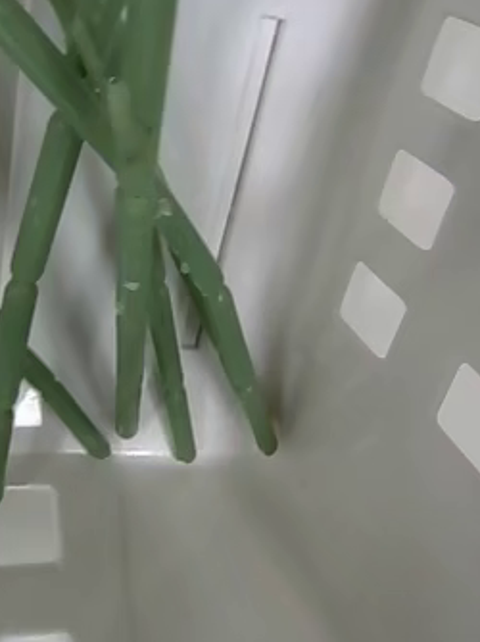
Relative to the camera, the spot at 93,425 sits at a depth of 17.9 centimetres.
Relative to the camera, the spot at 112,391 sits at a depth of 17.7 centimetres.
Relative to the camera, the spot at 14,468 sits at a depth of 17.5 centimetres.
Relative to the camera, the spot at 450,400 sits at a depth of 13.7 centimetres.
